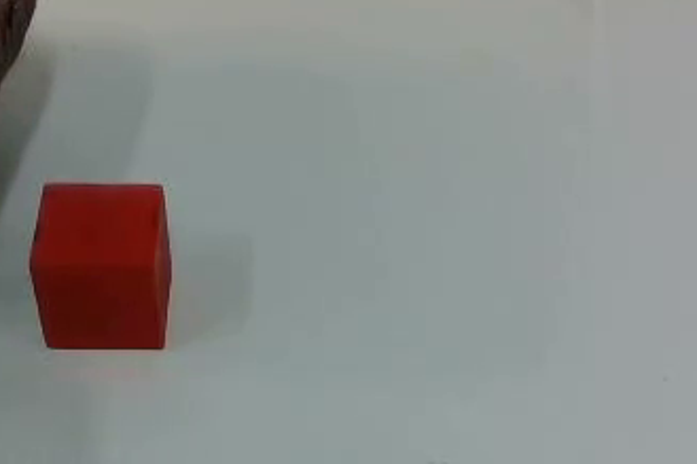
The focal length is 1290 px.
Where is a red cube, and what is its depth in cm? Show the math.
Location: (100, 263)
Opposite edges: (100, 185), (100, 348)
Size in pixels = 348 - 185 = 163 px
Real size ≈ 6.6 cm
Depth = focal length · real size / size in pixels = 1290 · 6.6 / 163 = 52.2 cm
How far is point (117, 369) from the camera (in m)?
0.525
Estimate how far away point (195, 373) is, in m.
0.521
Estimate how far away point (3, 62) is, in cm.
56.0
